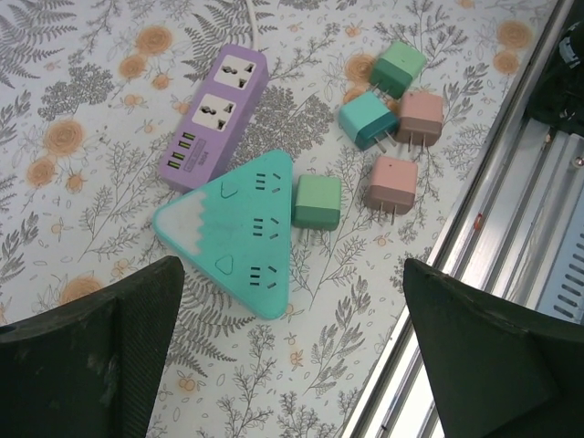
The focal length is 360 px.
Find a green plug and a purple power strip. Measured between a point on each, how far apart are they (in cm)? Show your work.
Green plug: at (317, 209), depth ≈ 32.0 cm
Purple power strip: at (197, 155), depth ≈ 33.0 cm
Offset in the image plane ≈ 12.1 cm
Depth offset = 33.0 - 32.0 = 1.0 cm
Total distance = √(offset in the image plane² + depth offset²) = √(12.1² + 1.0²) = 12.1 cm
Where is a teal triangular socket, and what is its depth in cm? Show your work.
Position in the image: (228, 225)
Edge pixels: (156, 230), (290, 235)
Size in pixels = √((290 - 156)² + (235 - 230)²) = 134 px
Real size ≈ 11.1 cm
Depth = focal length × real size / size in pixels = 360 × 11.1 / 134 = 29.8 cm
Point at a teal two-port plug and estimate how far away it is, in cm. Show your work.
Position in the image: (366, 119)
Edge pixels: (355, 98), (380, 140)
Size in pixels = √((380 - 355)² + (140 - 98)²) = 49 px
Real size ≈ 4.8 cm
Depth = focal length × real size / size in pixels = 360 × 4.8 / 49 = 35.3 cm
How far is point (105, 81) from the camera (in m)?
0.388
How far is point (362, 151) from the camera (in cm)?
36.4
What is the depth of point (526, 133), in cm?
37.2
